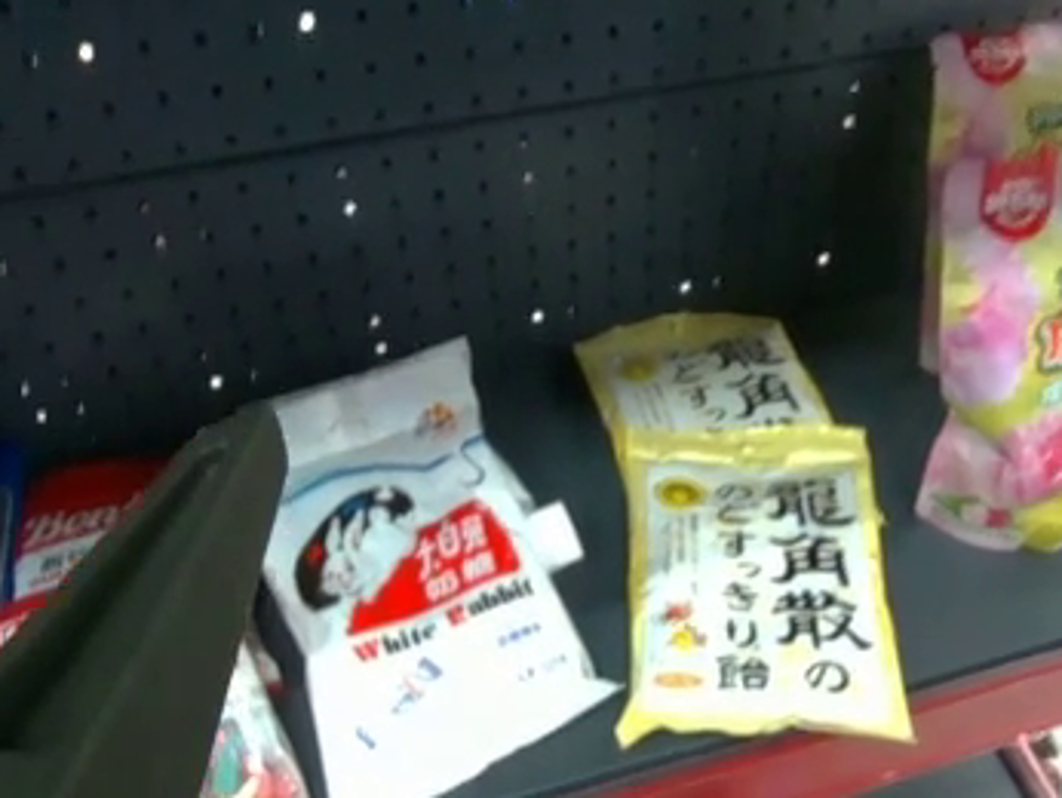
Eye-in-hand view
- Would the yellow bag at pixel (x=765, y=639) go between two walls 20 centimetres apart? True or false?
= true
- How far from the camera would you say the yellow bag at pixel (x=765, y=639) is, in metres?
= 0.471
